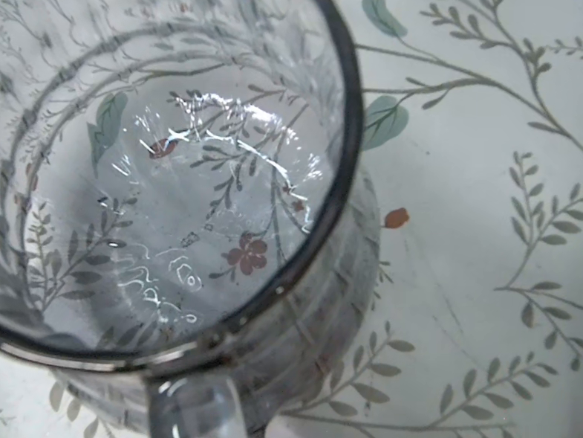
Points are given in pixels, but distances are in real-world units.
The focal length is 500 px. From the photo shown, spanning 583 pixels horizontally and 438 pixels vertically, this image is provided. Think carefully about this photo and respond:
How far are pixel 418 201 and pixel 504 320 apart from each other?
44 millimetres

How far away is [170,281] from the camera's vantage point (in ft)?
0.539

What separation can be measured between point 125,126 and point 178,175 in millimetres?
27

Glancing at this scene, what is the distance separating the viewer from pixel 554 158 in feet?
0.589

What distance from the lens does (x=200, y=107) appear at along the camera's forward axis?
0.592 feet

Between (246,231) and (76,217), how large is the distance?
0.060 metres

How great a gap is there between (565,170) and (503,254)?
3.6cm

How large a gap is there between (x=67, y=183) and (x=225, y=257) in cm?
6.2

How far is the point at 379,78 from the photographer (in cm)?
18.5

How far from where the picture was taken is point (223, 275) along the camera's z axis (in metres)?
0.165

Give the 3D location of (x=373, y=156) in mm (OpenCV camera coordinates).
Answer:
(27, -20, 178)

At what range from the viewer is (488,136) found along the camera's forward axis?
0.181 meters

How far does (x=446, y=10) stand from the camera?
19.3 cm

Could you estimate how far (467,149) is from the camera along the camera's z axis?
0.180 meters

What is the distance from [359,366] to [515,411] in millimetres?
47

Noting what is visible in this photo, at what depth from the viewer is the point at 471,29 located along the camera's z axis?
19.1cm

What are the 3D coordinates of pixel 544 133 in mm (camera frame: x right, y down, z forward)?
(85, -27, 182)

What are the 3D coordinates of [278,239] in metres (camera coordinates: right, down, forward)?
(-0.005, 0.007, 0.169)
